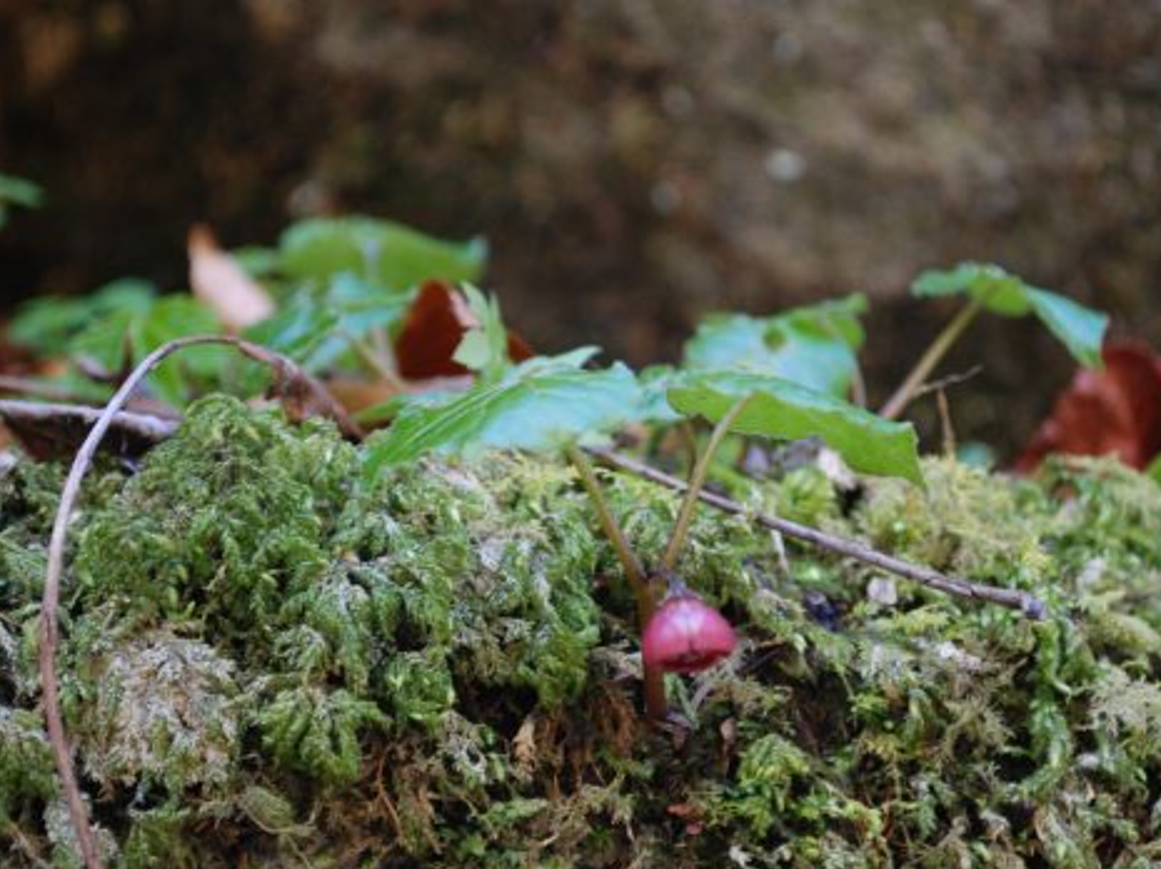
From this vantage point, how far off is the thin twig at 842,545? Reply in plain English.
It's 26.7 cm away.
